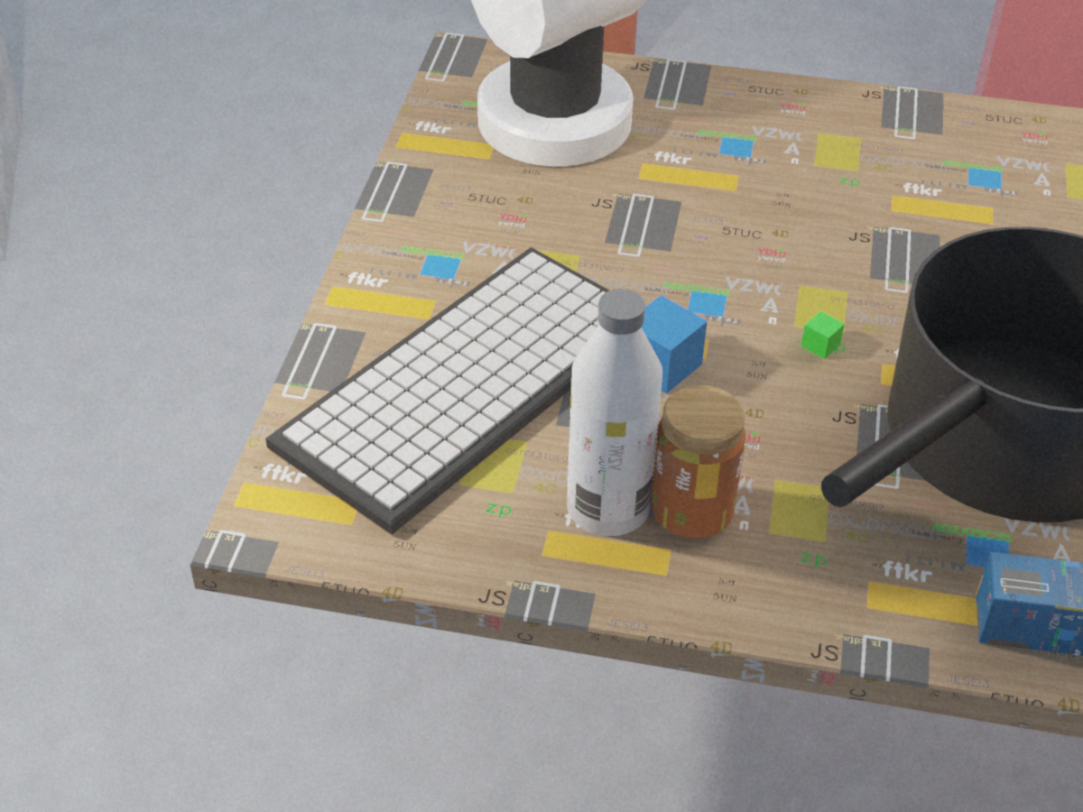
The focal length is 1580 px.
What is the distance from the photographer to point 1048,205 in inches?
55.30

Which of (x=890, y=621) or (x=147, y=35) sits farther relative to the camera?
(x=147, y=35)

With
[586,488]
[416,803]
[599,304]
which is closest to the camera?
[599,304]

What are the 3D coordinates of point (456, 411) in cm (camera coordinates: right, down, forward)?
(-6.4, 0.4, 118.3)

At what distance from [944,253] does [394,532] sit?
458 mm

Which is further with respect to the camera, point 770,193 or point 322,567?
point 770,193

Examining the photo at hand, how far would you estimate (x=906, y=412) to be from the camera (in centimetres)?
115.8

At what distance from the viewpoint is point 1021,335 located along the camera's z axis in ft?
4.138

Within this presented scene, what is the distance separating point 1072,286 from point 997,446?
19.4cm

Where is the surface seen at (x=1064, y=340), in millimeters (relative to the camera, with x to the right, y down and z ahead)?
(414, -52, 1248)

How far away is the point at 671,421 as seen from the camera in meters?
1.060

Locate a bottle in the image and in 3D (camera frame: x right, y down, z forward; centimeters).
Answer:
(614, 419), at (4.8, 0.9, 103.8)

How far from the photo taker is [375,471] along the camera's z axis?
114.2 centimetres

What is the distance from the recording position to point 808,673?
104.7 cm

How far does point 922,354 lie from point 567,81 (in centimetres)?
45.7

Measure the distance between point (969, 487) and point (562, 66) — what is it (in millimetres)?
527

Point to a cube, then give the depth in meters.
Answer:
(674, 339), 1.201 meters

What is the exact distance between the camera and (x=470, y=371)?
121.5 centimetres

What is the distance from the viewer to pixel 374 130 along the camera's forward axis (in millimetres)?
2570
